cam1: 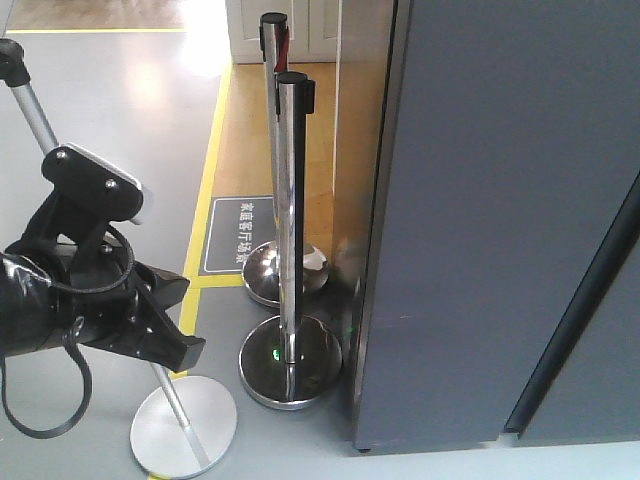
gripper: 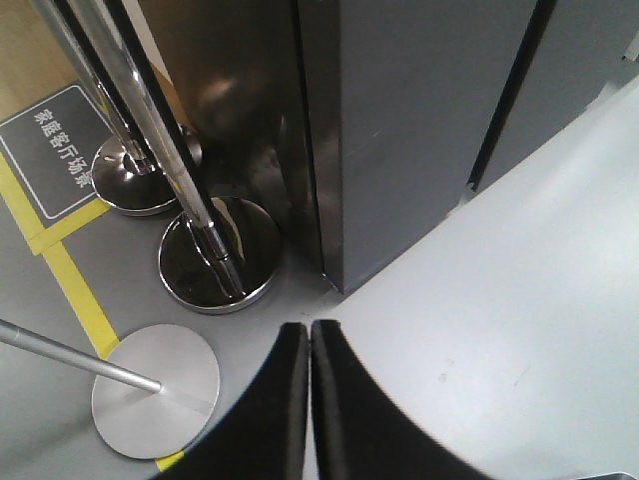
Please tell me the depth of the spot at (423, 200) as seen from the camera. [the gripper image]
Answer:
39.8 inches
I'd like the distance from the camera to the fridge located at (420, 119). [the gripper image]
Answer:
29.0 inches
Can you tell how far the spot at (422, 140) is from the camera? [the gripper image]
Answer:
31.3 inches
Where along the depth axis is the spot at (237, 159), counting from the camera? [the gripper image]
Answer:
46.7 inches
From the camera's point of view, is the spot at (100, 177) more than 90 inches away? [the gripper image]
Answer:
no
